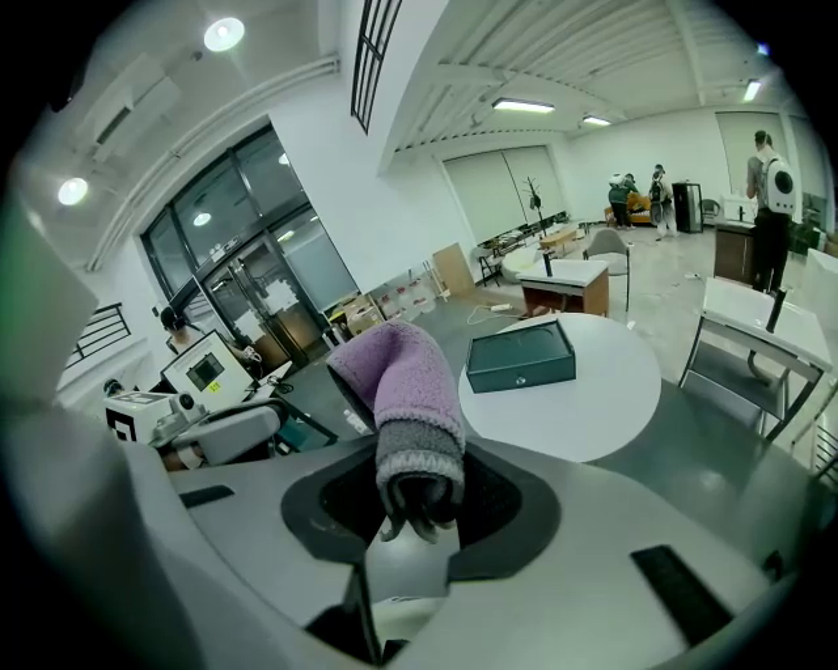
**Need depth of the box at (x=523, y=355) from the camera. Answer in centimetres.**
From the viewpoint of this photo, the box at (x=523, y=355) is 40.0 centimetres away.

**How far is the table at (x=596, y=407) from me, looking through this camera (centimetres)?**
The distance from the camera to the table at (x=596, y=407) is 28.4 centimetres.

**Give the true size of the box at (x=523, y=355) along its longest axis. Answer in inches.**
Judging from the image, the box at (x=523, y=355) is about 9.1 inches long.

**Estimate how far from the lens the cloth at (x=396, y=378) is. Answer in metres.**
The estimated depth of the cloth at (x=396, y=378) from the camera is 0.090 metres.

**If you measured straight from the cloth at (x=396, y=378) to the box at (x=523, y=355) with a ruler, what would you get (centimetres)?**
The vector from the cloth at (x=396, y=378) to the box at (x=523, y=355) has a length of 38.2 centimetres.

